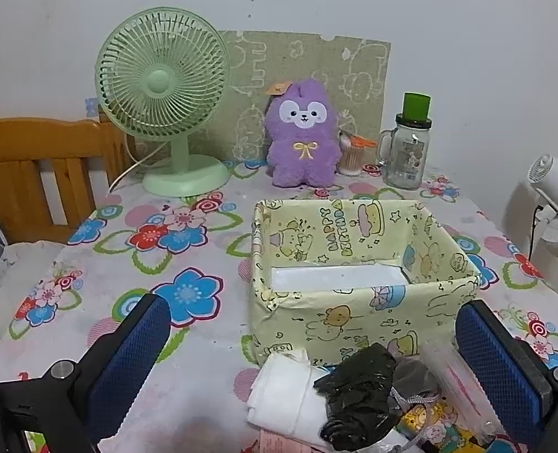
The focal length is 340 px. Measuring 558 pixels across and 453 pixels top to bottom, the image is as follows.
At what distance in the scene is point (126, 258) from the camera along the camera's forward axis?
1.432 feet

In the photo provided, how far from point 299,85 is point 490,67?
1.546ft

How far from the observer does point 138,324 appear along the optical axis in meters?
0.095

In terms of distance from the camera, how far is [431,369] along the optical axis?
0.242m

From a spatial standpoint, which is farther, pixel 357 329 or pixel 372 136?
pixel 372 136

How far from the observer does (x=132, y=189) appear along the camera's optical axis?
0.617 meters

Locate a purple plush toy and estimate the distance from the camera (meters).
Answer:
(306, 138), 0.616 meters

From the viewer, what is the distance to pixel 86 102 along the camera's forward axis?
2.191 feet

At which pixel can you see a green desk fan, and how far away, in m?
(166,99), 0.469 m

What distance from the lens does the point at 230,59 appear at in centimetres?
64.9

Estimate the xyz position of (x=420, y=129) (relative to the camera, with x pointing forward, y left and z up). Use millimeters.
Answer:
(589, -265, 180)

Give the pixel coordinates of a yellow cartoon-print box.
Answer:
[353, 289]

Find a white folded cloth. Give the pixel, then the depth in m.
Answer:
(283,395), 0.236 m

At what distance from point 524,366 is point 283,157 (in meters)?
0.582

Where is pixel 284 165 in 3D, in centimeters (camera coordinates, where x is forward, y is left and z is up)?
(62.3, -0.9, 11.1)

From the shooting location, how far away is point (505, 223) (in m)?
0.871

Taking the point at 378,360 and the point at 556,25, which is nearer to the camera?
the point at 378,360

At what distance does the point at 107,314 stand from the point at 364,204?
31.8 cm

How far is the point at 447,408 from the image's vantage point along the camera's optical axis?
229 millimetres

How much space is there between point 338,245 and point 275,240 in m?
0.074

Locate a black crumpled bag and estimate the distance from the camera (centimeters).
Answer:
(359, 395), 21.1 centimeters

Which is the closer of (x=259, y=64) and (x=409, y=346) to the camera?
(x=409, y=346)
